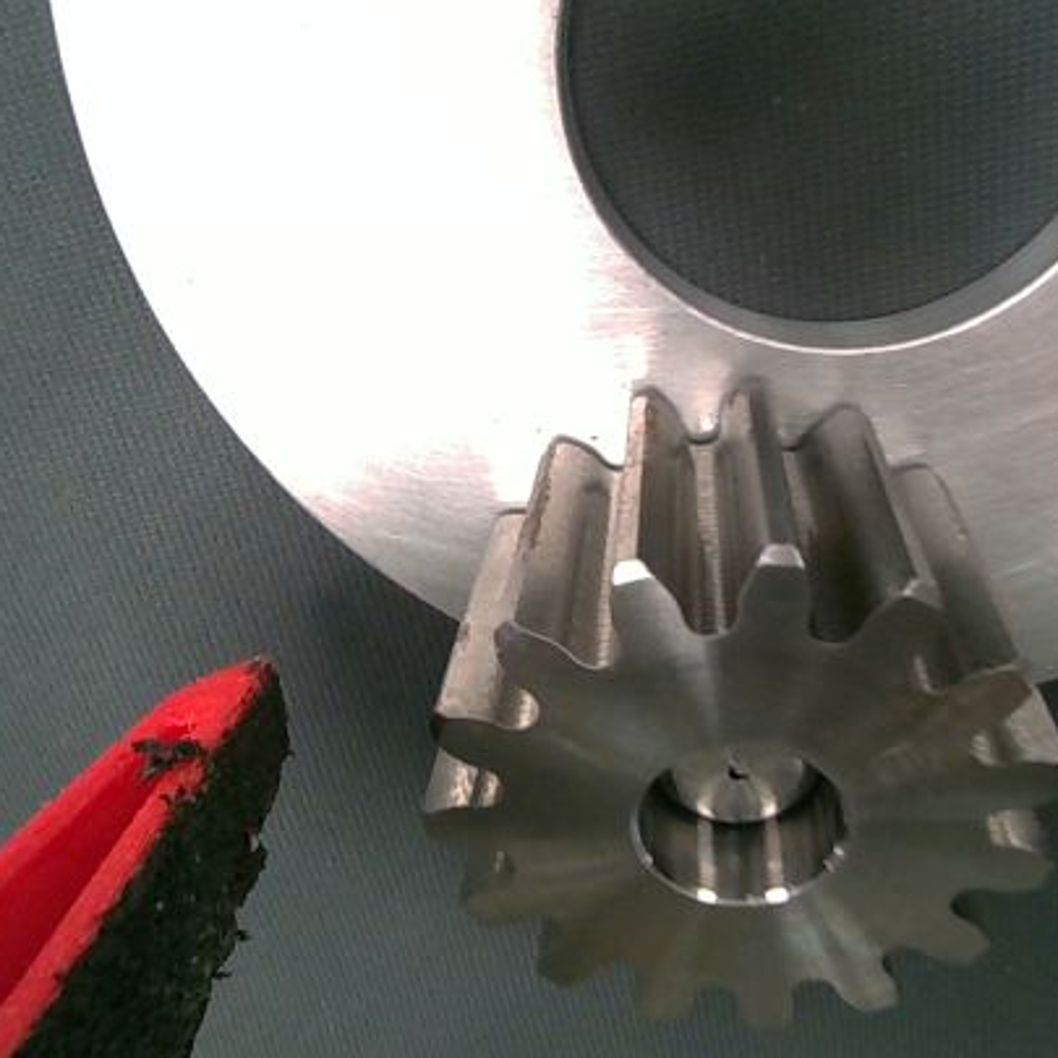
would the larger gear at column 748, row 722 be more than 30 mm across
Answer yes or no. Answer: yes
